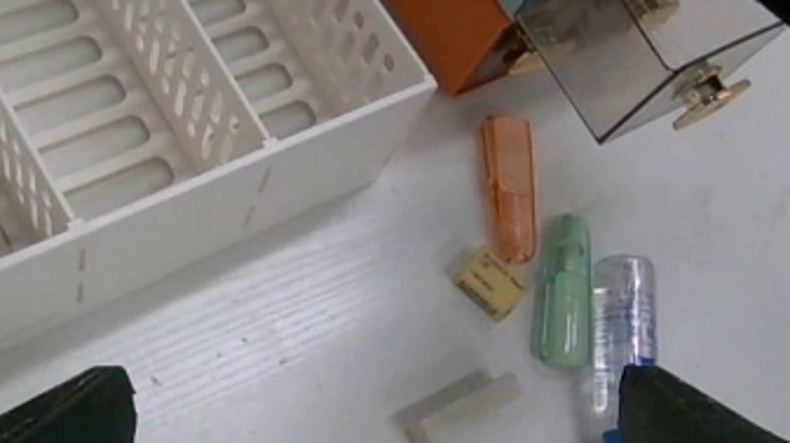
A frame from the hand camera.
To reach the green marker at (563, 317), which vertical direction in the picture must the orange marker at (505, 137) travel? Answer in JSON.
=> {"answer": "down"}
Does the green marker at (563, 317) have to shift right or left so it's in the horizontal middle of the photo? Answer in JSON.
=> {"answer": "left"}
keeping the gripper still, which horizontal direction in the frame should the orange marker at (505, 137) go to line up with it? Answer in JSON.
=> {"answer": "left"}
